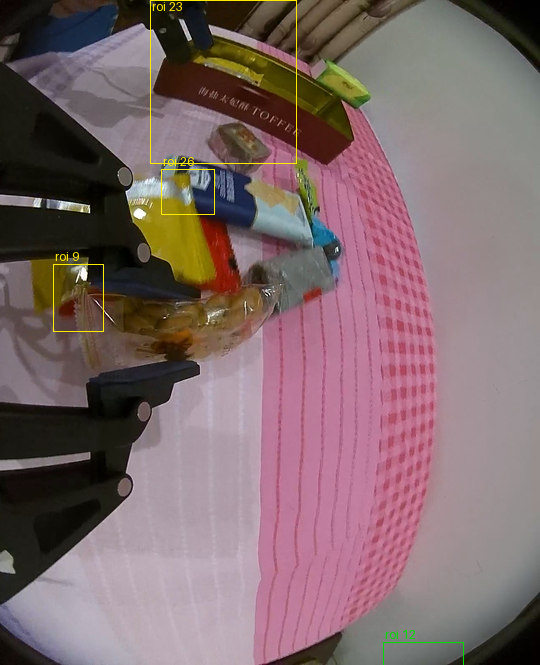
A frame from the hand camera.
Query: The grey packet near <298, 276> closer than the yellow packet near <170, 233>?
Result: No
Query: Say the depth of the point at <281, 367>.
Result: Approximately 18 cm
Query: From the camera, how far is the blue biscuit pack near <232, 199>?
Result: Approximately 15 cm
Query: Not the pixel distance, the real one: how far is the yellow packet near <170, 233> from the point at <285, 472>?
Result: Approximately 17 cm
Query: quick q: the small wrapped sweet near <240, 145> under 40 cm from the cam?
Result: Yes
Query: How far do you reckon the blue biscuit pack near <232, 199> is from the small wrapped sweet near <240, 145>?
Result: Approximately 7 cm
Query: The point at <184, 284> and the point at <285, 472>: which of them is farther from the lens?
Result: The point at <285, 472>
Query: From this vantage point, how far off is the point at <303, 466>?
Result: Approximately 17 cm
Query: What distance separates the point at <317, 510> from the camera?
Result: Approximately 17 cm
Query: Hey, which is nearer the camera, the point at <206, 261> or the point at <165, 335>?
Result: The point at <165, 335>
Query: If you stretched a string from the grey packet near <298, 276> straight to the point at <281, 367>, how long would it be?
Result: Approximately 6 cm
